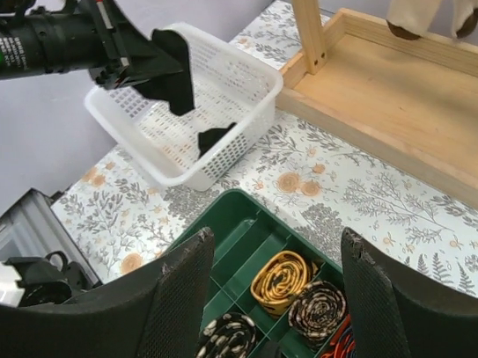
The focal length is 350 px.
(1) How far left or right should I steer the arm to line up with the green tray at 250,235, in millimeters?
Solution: 41 left
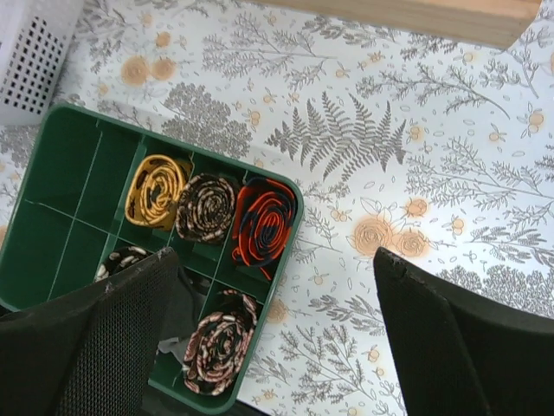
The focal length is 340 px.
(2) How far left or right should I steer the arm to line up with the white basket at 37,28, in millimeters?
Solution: 279 left
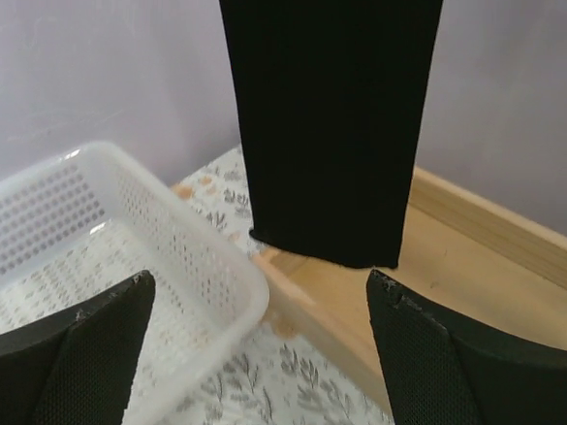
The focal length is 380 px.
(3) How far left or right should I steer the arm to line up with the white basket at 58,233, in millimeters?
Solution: 263 left
